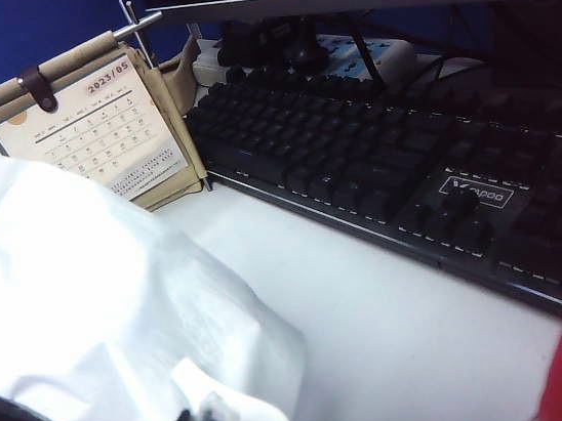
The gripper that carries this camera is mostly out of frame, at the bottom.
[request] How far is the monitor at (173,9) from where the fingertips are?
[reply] approx 0.392 m
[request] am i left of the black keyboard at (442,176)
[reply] yes
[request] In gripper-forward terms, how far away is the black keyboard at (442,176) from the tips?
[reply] 0.230 m along the approach axis.
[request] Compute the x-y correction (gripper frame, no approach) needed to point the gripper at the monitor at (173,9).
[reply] It's 0.056 m left and 0.037 m up in the gripper's frame.
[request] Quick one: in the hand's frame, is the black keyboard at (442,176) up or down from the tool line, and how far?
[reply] Move the gripper 0.049 m down.
